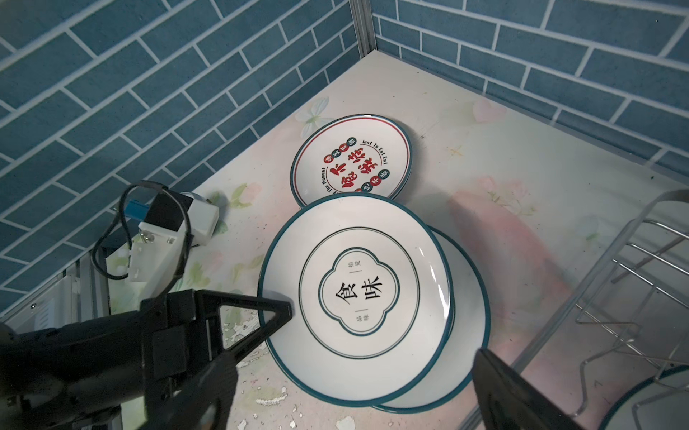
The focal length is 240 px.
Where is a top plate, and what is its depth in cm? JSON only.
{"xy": [355, 156], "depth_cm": 41.7}
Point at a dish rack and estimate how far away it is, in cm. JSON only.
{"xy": [630, 299], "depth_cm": 24.9}
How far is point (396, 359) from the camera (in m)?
0.199
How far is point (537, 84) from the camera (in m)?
0.372
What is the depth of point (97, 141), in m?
0.408
